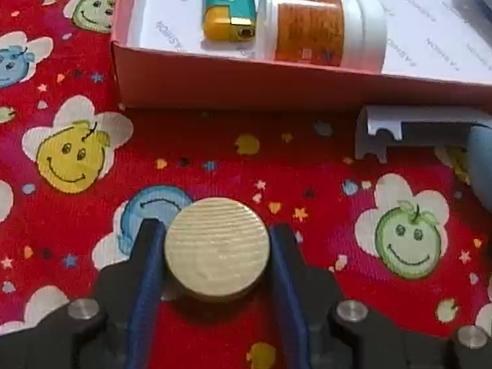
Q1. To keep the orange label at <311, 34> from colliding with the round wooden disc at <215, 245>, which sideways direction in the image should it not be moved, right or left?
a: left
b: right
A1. a

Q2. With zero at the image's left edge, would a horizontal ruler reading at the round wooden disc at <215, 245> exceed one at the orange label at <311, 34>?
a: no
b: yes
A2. a

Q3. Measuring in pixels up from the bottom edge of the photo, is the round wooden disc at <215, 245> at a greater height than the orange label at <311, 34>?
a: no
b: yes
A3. a

